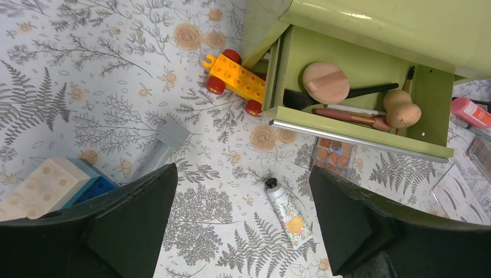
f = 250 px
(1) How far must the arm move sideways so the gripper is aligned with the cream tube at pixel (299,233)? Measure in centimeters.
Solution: Just about 8.1 cm to the right.
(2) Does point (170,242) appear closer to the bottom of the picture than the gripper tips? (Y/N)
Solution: Y.
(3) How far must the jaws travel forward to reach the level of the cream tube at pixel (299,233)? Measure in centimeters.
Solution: Approximately 5.3 cm.
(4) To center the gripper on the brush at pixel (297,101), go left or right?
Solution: Pretty sure it's right.
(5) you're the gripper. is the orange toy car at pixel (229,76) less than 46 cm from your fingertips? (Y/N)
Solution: Y.
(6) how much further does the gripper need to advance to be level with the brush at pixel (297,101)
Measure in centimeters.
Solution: 14.4 cm along the approach axis.
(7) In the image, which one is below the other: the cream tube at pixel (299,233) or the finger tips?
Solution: The cream tube at pixel (299,233) appears below the finger tips in the image.
